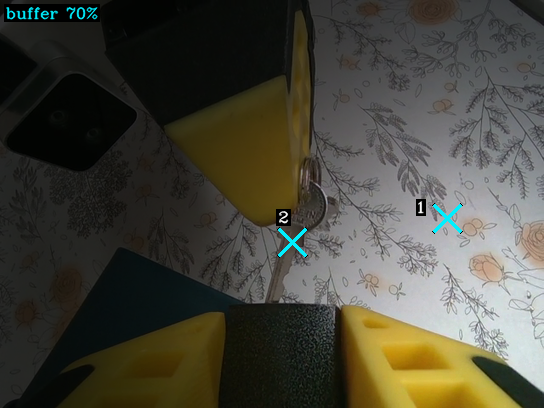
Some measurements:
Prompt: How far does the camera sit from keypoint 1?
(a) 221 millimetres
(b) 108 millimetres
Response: a

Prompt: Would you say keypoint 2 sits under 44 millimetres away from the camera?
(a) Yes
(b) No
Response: b

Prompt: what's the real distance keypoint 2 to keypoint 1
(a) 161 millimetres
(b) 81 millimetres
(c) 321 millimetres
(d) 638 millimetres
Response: a

